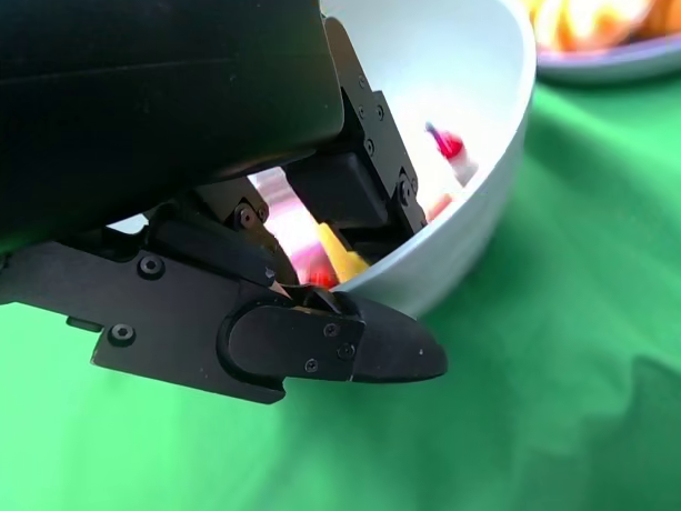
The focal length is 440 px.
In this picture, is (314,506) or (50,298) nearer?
(50,298)

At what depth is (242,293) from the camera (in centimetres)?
10.5

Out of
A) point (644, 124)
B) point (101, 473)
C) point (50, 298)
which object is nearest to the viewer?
point (50, 298)

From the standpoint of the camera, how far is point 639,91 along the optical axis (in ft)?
0.708

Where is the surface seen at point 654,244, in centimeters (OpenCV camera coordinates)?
(12.2, -0.4, 16.3)

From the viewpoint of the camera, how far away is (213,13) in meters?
0.077

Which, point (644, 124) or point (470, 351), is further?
point (644, 124)

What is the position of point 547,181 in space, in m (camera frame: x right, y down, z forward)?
(0.100, -0.036, 0.207)

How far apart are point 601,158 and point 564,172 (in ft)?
0.055

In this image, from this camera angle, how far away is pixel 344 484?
0.164 metres

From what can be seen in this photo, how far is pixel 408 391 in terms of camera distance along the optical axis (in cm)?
17.6

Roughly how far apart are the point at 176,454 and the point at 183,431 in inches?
0.43

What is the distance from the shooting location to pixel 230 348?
0.103 meters

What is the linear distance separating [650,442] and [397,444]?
0.083 meters

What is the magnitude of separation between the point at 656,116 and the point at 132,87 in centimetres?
23.2

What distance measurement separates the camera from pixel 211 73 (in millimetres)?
77

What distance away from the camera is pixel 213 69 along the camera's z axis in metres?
0.077

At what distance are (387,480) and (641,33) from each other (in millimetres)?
251

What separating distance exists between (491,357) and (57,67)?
16.0 cm

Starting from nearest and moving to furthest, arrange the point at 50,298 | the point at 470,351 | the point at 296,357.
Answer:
the point at 50,298 → the point at 296,357 → the point at 470,351

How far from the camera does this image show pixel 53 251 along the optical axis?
8.3 centimetres

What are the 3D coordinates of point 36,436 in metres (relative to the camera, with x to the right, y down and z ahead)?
(-0.185, 0.110, 0.267)

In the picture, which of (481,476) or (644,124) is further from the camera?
(644,124)
